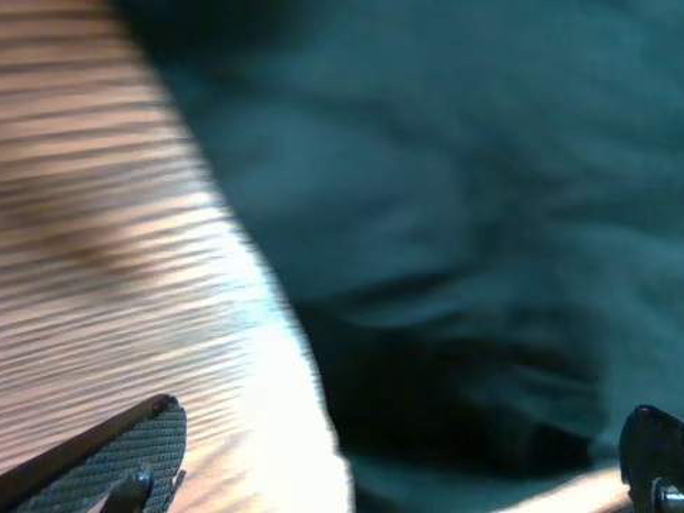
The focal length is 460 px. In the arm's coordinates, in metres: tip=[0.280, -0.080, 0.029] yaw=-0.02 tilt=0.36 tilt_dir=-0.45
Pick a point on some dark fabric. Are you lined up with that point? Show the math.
Dark fabric: pixel (539, 180)
Spot straight below the gripper: (353, 294)
Error right in the image ≈ 0.054 m
Error up in the image ≈ 0.027 m
Image right, in the arm's axes = (cos(yaw), sin(yaw)) = (cos(-0.02), sin(-0.02)) = (1.000, -0.020)
Image up, in the arm's axes = (-sin(yaw), cos(yaw)) = (0.020, 1.000)
Move = error right * image right + error up * image up = 0.054 * (1.000, -0.020) + 0.027 * (0.020, 1.000) = (0.055, 0.026) m
Target = tip + move = (0.280, -0.080) + (0.055, 0.026) = (0.335, -0.054) m
Distance to move = sqrt(0.055^2 + 0.026^2) = 0.061 m
Lined up (within 0.02 m)? 0.061 >= 0.02, so no
